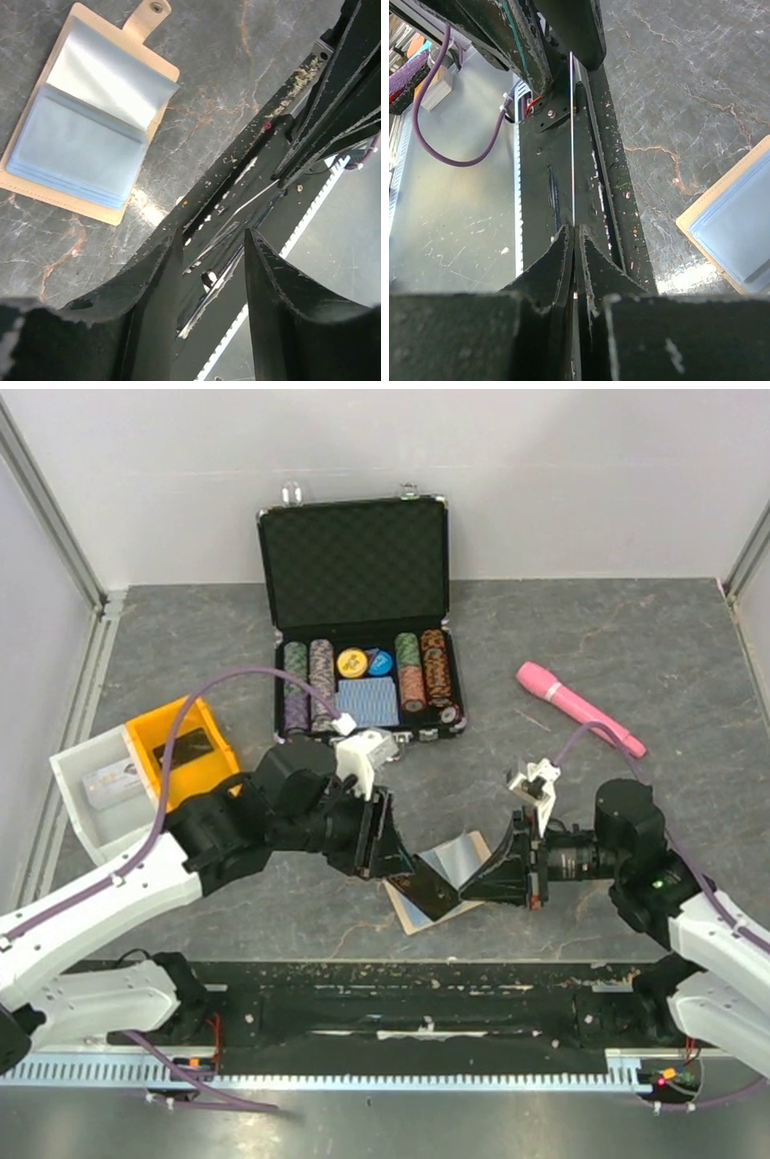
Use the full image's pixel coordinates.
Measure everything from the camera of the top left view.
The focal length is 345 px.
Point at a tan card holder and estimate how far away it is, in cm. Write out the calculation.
Location: (86, 119)
Edges: (40, 76), (157, 126)
Apparent span = √((157 - 40)² + (126 - 76)²) = 127 px
Real span ≈ 10.2 cm
Distance = focal length · real span / apparent span = 345 · 10.2 / 127 = 27.7 cm
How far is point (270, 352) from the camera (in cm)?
6.4
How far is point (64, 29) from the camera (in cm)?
27.0
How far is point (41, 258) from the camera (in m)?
0.277
